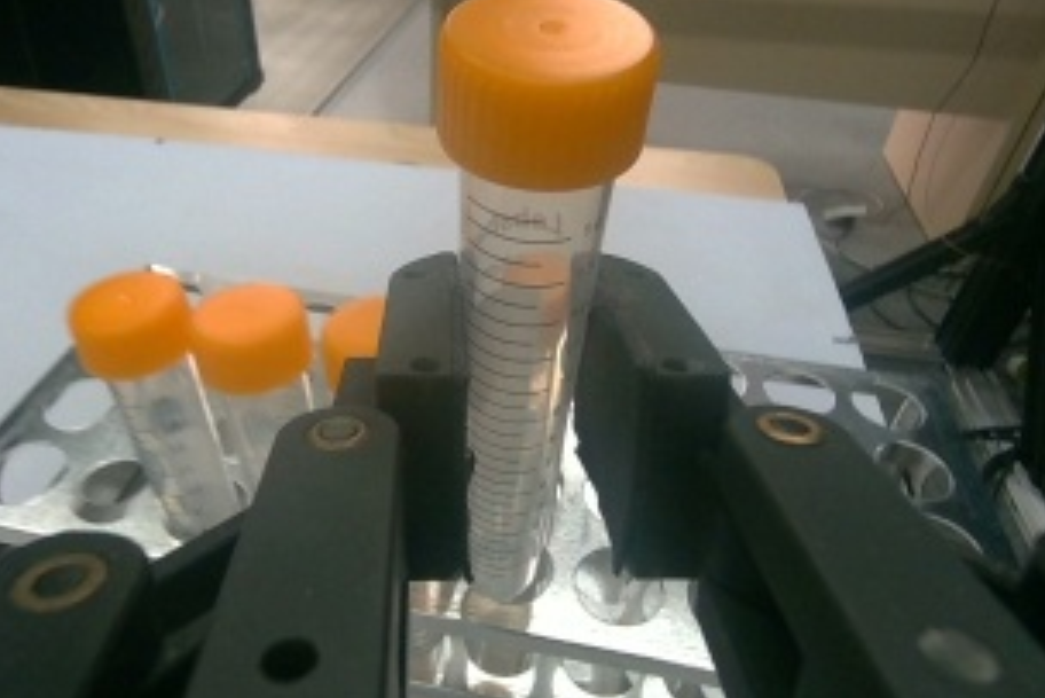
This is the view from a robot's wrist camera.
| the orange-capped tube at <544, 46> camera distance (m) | 0.07 |
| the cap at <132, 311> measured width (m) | 0.02 |
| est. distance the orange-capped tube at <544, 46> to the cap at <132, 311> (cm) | 10 |
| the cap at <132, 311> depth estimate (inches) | 5 |
